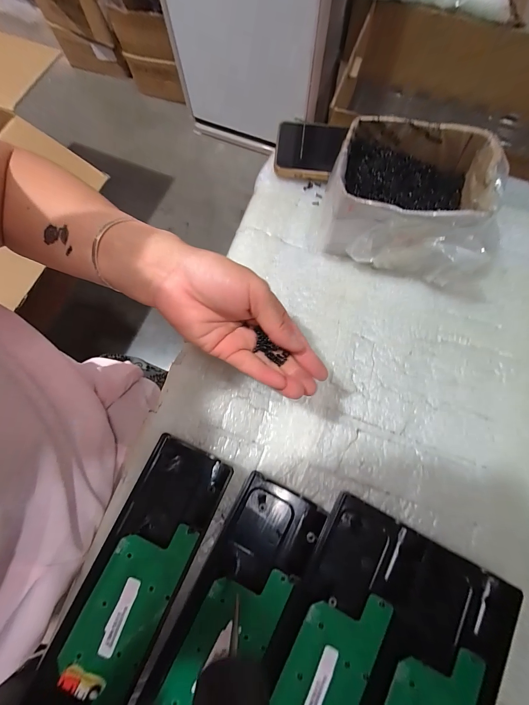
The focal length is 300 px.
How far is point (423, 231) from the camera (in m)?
0.238
